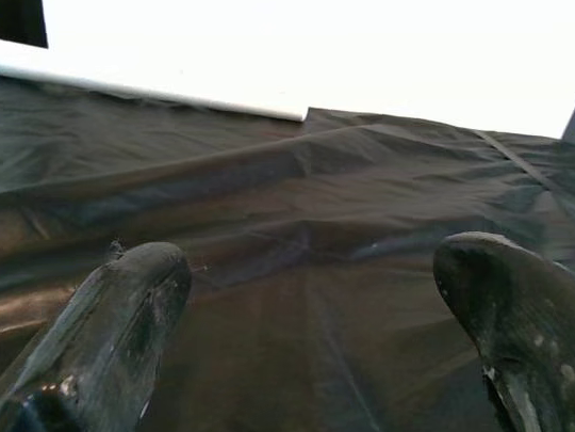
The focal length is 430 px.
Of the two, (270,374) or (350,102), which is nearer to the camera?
(270,374)

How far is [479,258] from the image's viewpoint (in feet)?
0.275

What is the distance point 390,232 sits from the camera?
271 mm

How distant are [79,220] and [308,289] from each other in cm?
12.8

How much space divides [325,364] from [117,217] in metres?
0.140

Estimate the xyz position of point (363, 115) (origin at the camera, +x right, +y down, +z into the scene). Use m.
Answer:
(0.092, -0.121, 0.517)

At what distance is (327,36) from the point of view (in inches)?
21.94

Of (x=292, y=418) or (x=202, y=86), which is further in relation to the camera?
(x=202, y=86)

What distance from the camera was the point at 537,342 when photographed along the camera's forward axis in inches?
2.65

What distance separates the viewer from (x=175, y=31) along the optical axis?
0.552 metres

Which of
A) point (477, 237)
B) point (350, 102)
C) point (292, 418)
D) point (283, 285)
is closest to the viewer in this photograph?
point (477, 237)

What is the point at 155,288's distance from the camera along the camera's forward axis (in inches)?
3.05

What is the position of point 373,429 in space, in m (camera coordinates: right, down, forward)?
(0.031, 0.077, 0.155)

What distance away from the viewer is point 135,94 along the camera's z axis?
1.475 ft

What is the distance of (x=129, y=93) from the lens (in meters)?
0.448

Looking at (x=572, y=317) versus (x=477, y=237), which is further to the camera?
(x=477, y=237)

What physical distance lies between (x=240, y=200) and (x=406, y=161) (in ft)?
0.605

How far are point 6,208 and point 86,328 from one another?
0.192 meters

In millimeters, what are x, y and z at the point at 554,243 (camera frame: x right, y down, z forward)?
(181, 19, 293)

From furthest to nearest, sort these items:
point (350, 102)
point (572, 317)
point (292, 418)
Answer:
1. point (350, 102)
2. point (292, 418)
3. point (572, 317)

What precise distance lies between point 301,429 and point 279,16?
1.695 feet

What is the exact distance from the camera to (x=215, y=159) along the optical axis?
304 mm
